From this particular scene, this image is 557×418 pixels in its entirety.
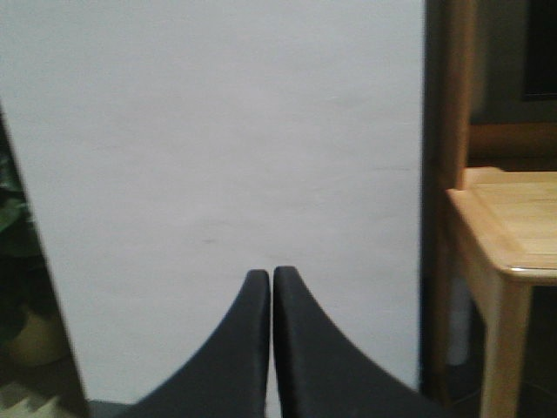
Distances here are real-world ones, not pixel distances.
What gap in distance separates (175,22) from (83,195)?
0.451 m

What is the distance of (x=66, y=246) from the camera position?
1056 mm

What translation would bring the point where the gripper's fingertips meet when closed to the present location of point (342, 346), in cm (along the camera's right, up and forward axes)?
(1.3, 0.1, -4.0)

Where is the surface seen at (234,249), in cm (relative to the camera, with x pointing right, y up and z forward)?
(-7.8, -13.1, 96.9)

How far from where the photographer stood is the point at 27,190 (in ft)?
3.408

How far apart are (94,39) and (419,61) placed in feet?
2.045

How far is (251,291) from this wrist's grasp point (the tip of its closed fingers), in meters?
0.019

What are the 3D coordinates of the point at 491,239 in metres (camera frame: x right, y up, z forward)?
(0.326, -0.070, 0.641)

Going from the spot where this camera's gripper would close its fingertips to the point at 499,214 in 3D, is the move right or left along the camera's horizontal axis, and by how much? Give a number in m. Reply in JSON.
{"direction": "right", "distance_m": 0.380}

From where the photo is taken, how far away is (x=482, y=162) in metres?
0.995

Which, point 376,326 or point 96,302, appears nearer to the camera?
point 376,326

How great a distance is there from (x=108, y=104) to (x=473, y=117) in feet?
2.739

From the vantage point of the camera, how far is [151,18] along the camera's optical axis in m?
0.822

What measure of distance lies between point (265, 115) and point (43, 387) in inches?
51.47

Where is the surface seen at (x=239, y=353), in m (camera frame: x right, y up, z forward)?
(-0.005, -0.029, 0.077)

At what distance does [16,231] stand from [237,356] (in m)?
1.324

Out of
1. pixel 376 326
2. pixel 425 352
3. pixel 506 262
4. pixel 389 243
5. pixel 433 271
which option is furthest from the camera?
pixel 425 352

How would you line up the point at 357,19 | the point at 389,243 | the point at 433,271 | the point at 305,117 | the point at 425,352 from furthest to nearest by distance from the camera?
1. the point at 425,352
2. the point at 433,271
3. the point at 389,243
4. the point at 305,117
5. the point at 357,19

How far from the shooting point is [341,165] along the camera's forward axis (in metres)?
0.863

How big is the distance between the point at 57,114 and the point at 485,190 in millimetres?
893

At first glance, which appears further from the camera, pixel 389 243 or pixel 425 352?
pixel 425 352

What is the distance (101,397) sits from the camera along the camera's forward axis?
48.40 inches

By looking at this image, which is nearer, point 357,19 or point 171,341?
point 357,19

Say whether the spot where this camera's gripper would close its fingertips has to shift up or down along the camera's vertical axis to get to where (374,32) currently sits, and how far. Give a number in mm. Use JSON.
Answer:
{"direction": "up", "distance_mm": 312}

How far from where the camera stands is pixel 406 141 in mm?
825

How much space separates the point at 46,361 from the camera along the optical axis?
158.0 cm

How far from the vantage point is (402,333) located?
3.192 ft
